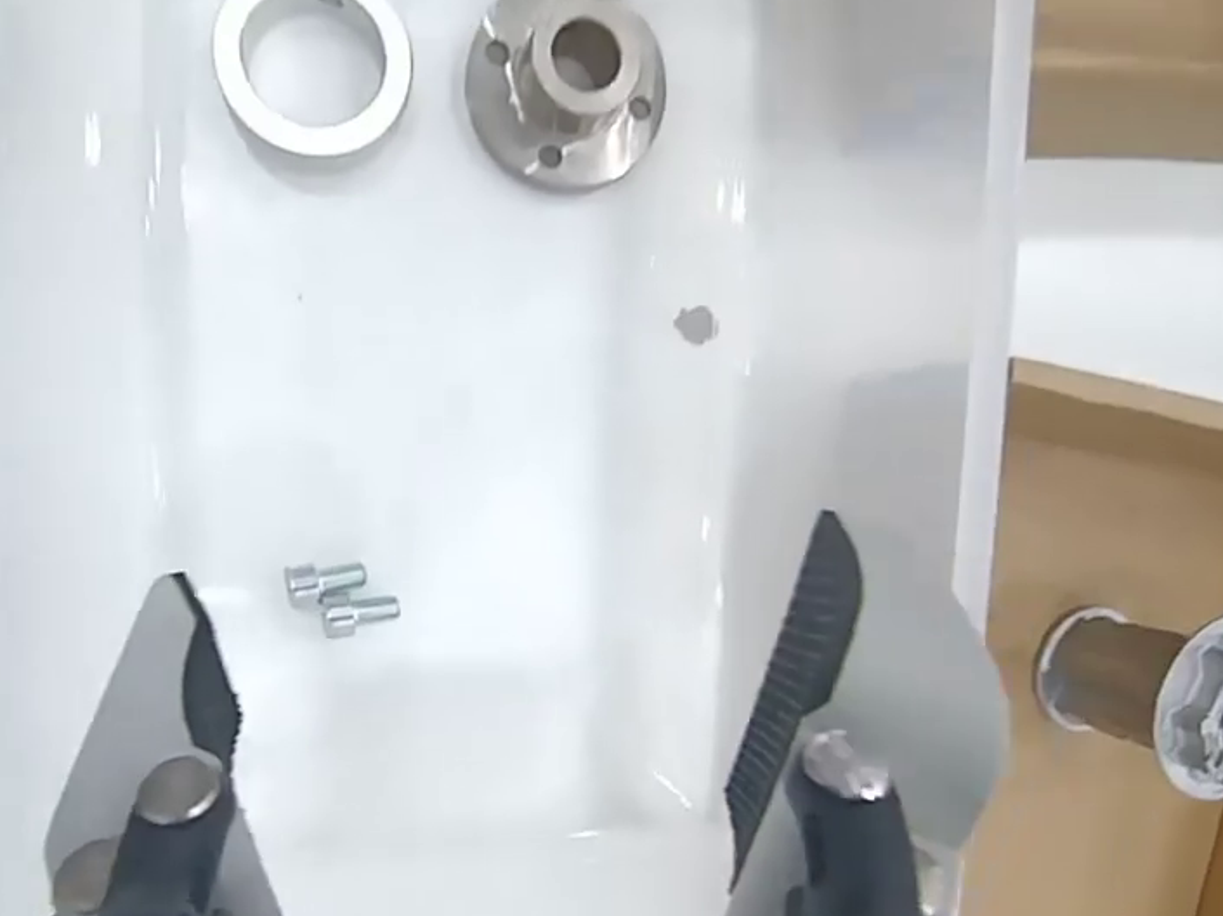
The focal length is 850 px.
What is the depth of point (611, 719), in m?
0.271
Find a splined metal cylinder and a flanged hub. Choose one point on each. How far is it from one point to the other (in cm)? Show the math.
Splined metal cylinder: at (1182, 684), depth ≈ 24.7 cm
Flanged hub: at (571, 87), depth ≈ 21.8 cm
Difference across the image ≈ 24.5 cm
Depth difference = 24.7 - 21.8 = 2.9 cm
Distance = √(difference across the image² + depth difference²) = √(24.5² + 2.9²) = 24.7 cm
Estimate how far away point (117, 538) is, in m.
0.232
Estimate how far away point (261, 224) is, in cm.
23.3
